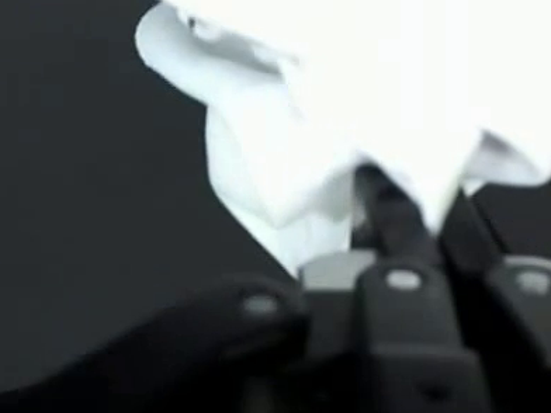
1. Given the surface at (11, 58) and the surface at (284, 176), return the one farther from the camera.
the surface at (11, 58)
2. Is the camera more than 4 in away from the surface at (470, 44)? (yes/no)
yes
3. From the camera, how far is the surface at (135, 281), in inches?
about 20.7 in
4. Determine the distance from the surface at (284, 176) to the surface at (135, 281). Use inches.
about 14.5 in
